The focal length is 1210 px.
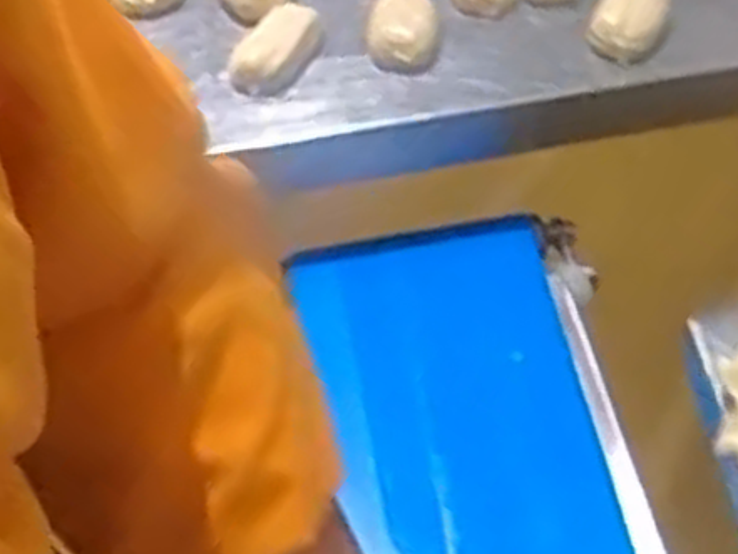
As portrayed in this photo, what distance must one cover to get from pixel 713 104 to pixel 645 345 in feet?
0.88

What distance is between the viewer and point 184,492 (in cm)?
41.9

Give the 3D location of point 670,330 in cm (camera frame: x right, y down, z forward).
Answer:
(22.8, 4.1, 90.3)

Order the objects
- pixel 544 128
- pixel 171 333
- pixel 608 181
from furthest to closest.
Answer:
pixel 608 181
pixel 544 128
pixel 171 333

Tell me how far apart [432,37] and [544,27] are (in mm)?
75

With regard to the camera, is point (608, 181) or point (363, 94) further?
point (608, 181)

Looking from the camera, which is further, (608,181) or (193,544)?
(608,181)

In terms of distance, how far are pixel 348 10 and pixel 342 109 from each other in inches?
3.97

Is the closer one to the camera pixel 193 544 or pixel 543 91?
pixel 193 544

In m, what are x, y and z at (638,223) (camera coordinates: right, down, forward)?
(0.197, -0.039, 0.870)

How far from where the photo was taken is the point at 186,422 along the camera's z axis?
0.41m

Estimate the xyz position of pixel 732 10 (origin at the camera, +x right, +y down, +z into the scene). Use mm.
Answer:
(252, -186, 810)

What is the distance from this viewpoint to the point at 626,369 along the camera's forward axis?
925 millimetres

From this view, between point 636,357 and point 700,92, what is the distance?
0.28 metres

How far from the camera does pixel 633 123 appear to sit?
718 millimetres

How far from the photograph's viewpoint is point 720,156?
80.0cm

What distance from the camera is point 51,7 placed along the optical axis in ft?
1.18

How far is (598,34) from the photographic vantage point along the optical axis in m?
0.75

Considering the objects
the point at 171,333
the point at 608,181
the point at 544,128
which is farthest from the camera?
the point at 608,181

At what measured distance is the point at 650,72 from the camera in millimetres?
728

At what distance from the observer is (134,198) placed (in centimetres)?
38.9

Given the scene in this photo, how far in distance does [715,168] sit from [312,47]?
0.28 metres

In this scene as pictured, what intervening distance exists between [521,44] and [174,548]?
465 mm
